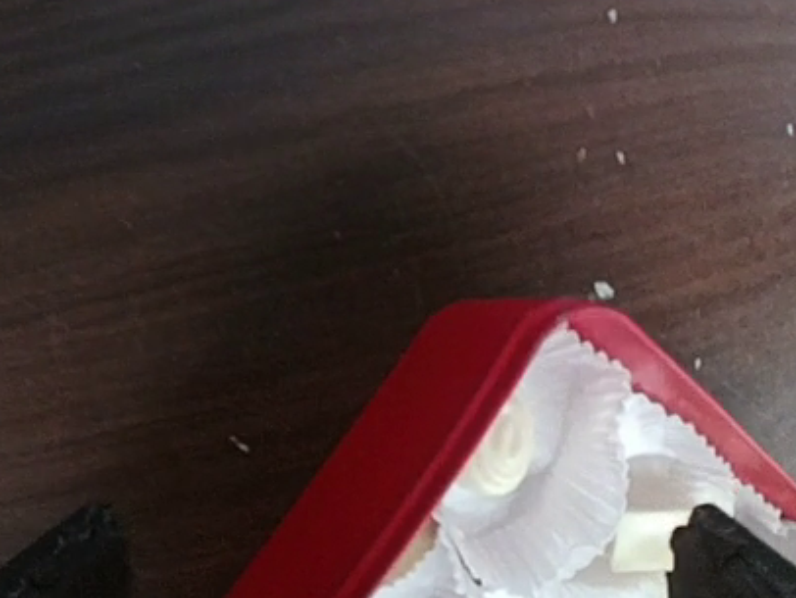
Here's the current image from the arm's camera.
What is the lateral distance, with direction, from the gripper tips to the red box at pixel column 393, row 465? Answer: 0.2 cm to the left
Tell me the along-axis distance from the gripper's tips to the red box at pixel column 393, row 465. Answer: around 3.8 cm
